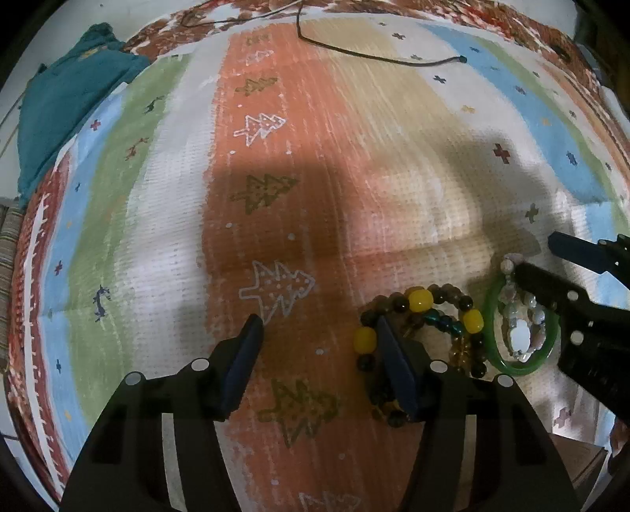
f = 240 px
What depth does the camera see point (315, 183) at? Roughly 145 mm from the viewpoint.
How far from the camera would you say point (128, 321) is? Its depth is about 123 mm.
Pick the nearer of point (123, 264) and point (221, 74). The nearer one is point (123, 264).
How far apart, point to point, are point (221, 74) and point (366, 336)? Around 294 mm.
